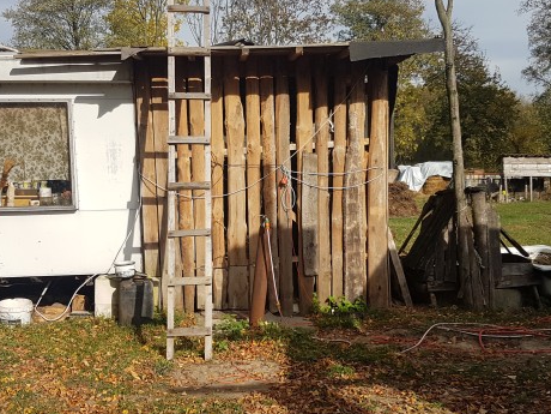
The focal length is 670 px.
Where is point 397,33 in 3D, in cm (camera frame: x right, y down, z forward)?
(755, -1079, 4178)

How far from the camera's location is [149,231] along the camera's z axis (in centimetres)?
952

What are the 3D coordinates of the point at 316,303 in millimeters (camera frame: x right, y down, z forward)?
(584, 1352, 9528)

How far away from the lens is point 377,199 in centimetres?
975

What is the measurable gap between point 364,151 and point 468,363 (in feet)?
11.5

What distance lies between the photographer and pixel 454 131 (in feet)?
33.5

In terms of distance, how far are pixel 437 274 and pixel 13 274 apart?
240 inches

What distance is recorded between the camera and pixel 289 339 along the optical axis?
834cm

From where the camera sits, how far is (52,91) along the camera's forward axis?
31.1 ft

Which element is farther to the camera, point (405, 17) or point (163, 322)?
point (405, 17)

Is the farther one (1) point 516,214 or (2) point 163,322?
(1) point 516,214

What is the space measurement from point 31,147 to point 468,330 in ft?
21.1

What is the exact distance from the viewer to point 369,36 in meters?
42.1

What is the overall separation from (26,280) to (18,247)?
3.49 feet

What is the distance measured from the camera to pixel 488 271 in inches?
381

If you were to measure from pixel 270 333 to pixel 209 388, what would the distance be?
197 centimetres

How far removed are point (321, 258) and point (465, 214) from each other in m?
2.18

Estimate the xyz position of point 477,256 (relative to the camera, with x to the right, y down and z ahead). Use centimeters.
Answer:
(291, 71, 972)

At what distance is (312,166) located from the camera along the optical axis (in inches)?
375

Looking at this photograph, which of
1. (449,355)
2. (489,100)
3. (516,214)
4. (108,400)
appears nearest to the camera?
(108,400)

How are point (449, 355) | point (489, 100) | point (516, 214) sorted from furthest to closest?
point (489, 100), point (516, 214), point (449, 355)

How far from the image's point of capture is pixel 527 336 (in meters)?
8.32

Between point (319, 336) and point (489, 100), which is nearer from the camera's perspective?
point (319, 336)
